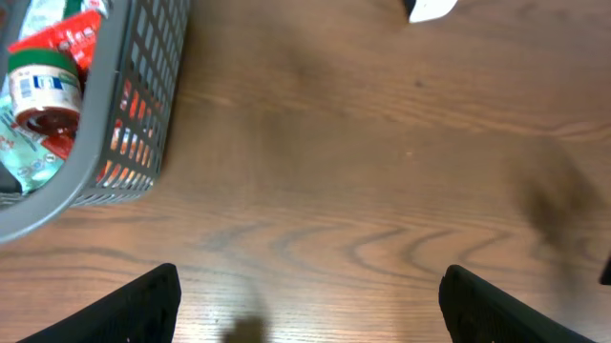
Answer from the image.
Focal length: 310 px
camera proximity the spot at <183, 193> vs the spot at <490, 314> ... the spot at <490, 314>
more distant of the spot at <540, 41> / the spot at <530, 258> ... the spot at <540, 41>
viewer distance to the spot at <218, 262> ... 45.3 cm
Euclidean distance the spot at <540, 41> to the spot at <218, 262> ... 73.1 cm
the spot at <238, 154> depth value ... 48.4 cm
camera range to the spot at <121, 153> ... 27.6 cm
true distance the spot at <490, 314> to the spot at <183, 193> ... 45.2 cm
